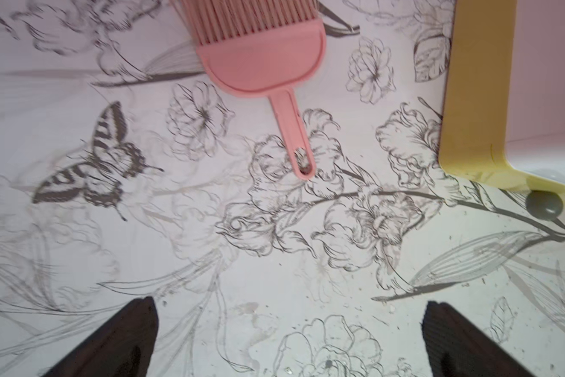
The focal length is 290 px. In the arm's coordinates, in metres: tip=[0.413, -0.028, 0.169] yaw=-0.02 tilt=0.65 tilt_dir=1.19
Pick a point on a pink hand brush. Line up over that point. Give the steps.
Pink hand brush: pixel (263, 53)
Spot straight below the gripper: (244, 243)
Gap right in the image ≈ 0.014 m
Gap up in the image ≈ 0.158 m
Image right, in the arm's axes = (cos(yaw), sin(yaw)) = (cos(-0.02), sin(-0.02)) = (1.000, -0.020)
Image up, in the arm's axes = (-sin(yaw), cos(yaw)) = (0.020, 1.000)
Move = gap right * image right + gap up * image up = 0.014 * (1.000, -0.020) + 0.158 * (0.020, 1.000) = (0.017, 0.158) m
Target = tip + move = (0.413, -0.028) + (0.017, 0.158) = (0.430, 0.130) m
Distance to move = sqrt(0.017^2 + 0.158^2) = 0.159 m
Lined up before the move (within 0.02 m)? 0.159 >= 0.02, so no
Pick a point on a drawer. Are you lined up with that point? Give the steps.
Drawer: pixel (551, 57)
Spot straight below the gripper: (244, 243)
Gap right in the image ≈ 0.214 m
Gap up in the image ≈ 0.131 m
Image right, in the arm's axes = (cos(yaw), sin(yaw)) = (cos(-0.02), sin(-0.02)) = (1.000, -0.020)
Image up, in the arm's axes = (-sin(yaw), cos(yaw)) = (0.020, 1.000)
Move = gap right * image right + gap up * image up = 0.214 * (1.000, -0.020) + 0.131 * (0.020, 1.000) = (0.217, 0.127) m
Target = tip + move = (0.413, -0.028) + (0.217, 0.127) = (0.630, 0.099) m
Distance to move = sqrt(0.217^2 + 0.127^2) = 0.251 m
Lined up (within 0.02 m)? 0.251 >= 0.02, so no
